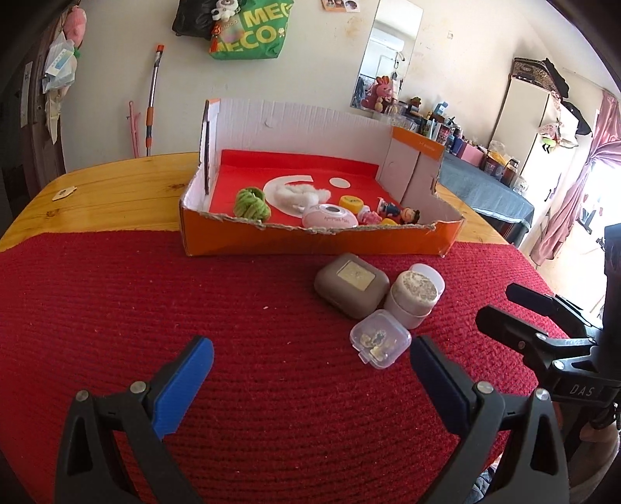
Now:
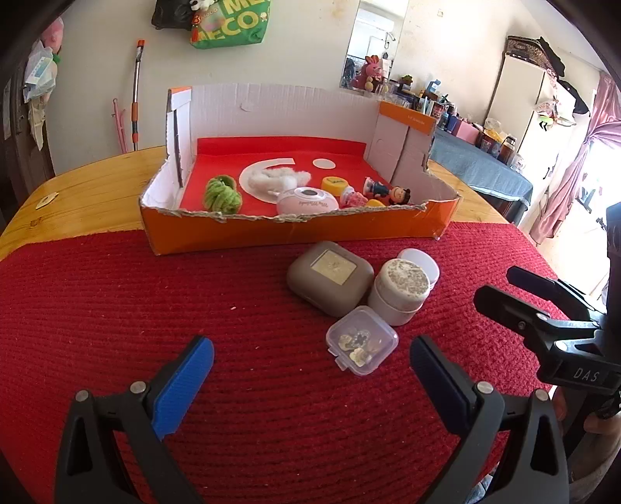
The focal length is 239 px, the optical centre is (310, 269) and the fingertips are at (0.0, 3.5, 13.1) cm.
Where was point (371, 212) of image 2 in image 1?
[389, 229]
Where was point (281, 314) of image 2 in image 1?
[310, 314]
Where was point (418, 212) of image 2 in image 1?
[428, 231]
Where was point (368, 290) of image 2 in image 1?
[384, 297]
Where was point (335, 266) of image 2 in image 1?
[357, 275]
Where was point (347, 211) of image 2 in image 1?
[369, 227]
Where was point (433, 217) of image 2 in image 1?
[440, 236]
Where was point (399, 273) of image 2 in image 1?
[413, 282]
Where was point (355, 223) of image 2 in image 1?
[374, 238]
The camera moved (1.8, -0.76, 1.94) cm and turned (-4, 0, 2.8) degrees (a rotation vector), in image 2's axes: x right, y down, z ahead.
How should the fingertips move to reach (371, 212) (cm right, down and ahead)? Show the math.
Same point in image 1: (389, 229)
Lens distortion: too large to triangulate
Depth: about 15.1 cm
Right of the camera: about 4.0 cm
Down from the camera: about -3.8 cm
Offset = (right, down, depth) - fingertips = (4.0, -3.8, 15.1) - (0.0, 3.5, 13.1) = (4.0, -7.3, 2.0) cm
If I closed now, would that point be between the fingertips? no
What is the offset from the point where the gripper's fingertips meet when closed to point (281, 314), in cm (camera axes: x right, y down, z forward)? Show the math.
Same point in image 1: (310, 314)
Lens distortion: small
Corrected for the turn = (310, 314) rotated by (4, 0, -2.8) degrees = (312, 297)
Parallax in x = 312 - 281 = 31 px
Pixels from centre = 312 - 310 = 2 px
Depth = (focal length * move right - pixels from centre * move ahead) / parallax = (239 * 1.8 - 2 * 1.94) / 31 = (430.2 - 3.88) / 31 = 426.32 / 31 = 13.8 cm
Right of the camera = (x - centre x) * depth / focal length = (281 - 310) * 13.8 / 239 = -1.7 cm
Down from the camera = (y - centre y) * depth / focal length = (314 - 269) * 13.8 / 239 = 2.6 cm
Offset = (right, down, depth) - fingertips = (-1.7, 2.6, 13.8) - (0.0, 3.5, 13.1) = (-1.7, -0.9, 0.7) cm
If I closed now, would that point be between the fingertips? maybe
